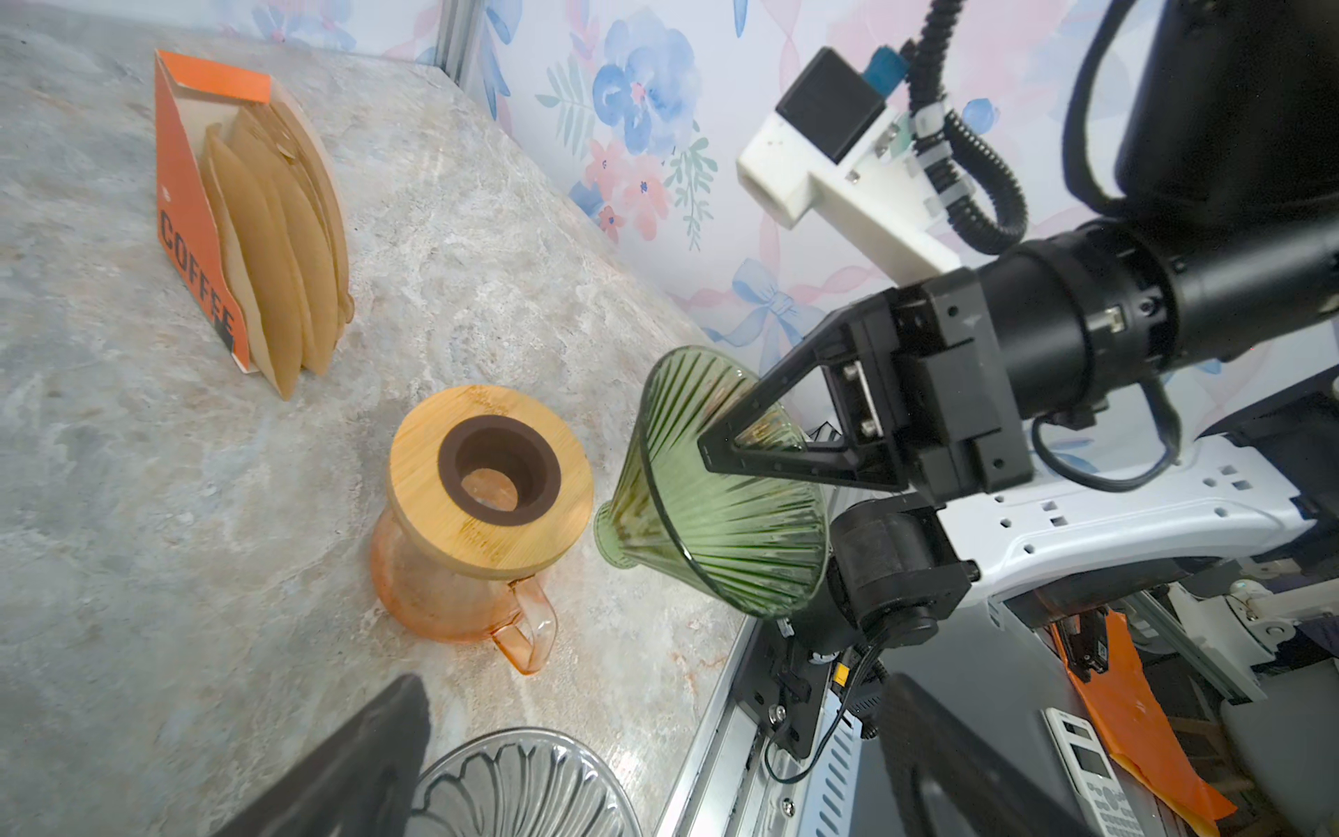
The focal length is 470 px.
### Tap the green ribbed dripper on its left side, camera view. Does the green ribbed dripper end up closer or farther, relative to the round bamboo lid?
farther

### If the robot clears objects from left to right in the image, which does it pick first, the green ribbed dripper or the round bamboo lid?
the round bamboo lid

